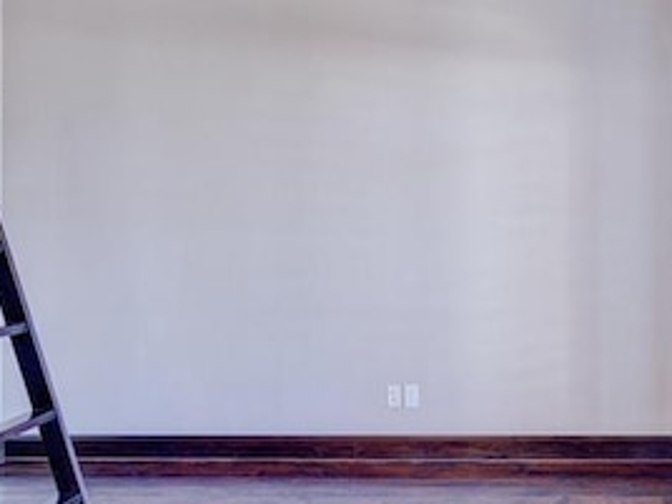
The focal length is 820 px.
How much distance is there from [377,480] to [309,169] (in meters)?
1.63

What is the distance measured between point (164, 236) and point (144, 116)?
0.63 m

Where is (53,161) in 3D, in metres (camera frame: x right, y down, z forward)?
(-1.43, -0.46, 4.48)

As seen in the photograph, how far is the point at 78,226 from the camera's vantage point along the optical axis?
4464mm

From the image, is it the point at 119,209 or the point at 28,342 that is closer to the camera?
the point at 28,342

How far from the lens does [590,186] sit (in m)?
4.11

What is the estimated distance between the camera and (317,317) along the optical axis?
4304mm

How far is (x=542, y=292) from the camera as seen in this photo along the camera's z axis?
13.6 ft

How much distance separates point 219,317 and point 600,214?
80.9 inches

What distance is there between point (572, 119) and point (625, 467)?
183cm

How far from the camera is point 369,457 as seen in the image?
422 centimetres

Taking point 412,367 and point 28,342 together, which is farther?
point 412,367

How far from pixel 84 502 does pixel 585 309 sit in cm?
250

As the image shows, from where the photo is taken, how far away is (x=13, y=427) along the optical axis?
2.89m

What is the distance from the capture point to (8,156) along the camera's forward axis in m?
4.51

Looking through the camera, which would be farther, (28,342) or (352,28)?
(352,28)

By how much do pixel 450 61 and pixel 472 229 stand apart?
2.88 ft

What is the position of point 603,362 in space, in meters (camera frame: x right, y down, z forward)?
(1.40, 0.58, 4.09)

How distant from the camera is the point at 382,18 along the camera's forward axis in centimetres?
426

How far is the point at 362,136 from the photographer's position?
4.27 m

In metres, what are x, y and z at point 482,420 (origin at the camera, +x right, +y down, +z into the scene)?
(0.77, 0.88, 4.17)
